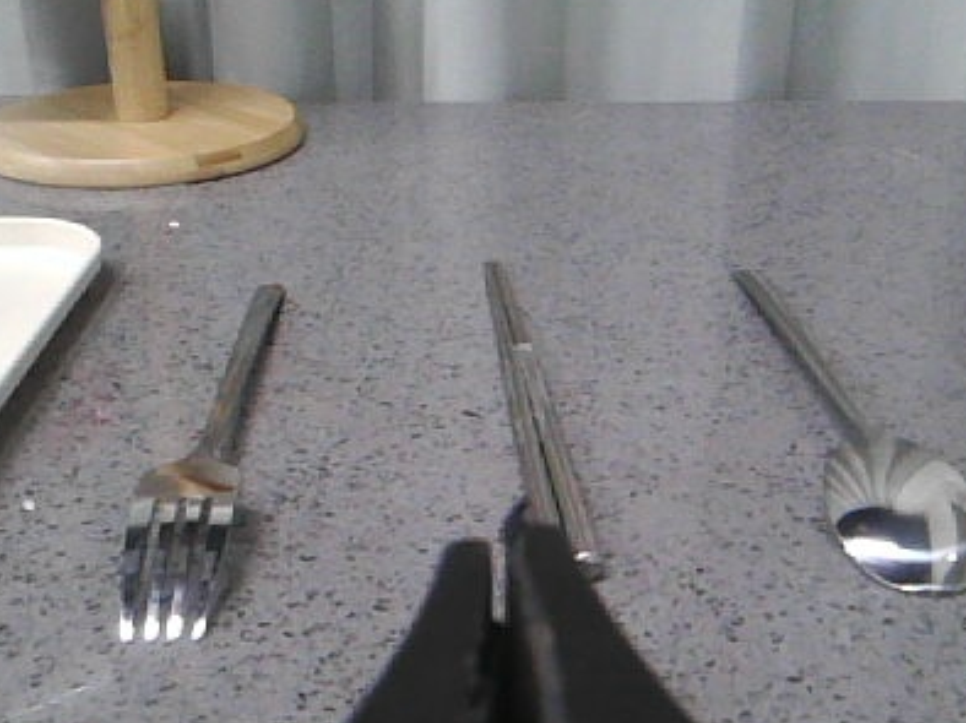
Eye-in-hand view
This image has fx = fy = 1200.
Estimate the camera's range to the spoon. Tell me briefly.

It's about 11.6 inches away.

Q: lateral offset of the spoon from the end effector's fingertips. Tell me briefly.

Probably 3.9 inches to the right.

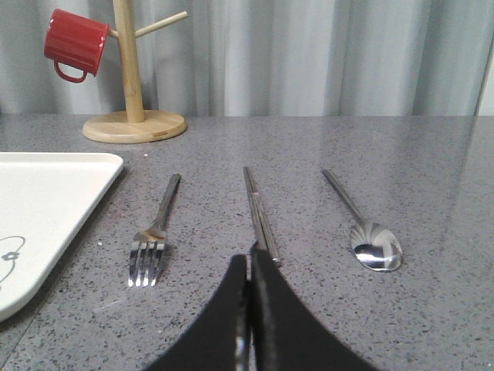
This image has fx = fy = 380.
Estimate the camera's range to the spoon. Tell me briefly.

It's about 11.5 inches away.

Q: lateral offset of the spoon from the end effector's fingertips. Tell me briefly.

Probably 3.8 inches to the right.

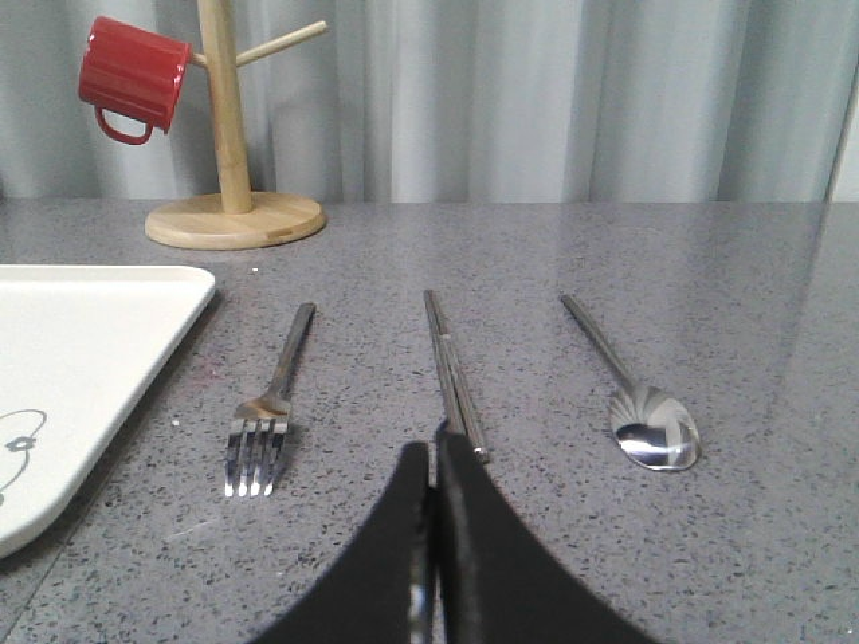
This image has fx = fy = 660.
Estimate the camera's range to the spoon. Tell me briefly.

It's about 11.9 inches away.

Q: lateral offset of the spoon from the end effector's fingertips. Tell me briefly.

Probably 3.9 inches to the right.

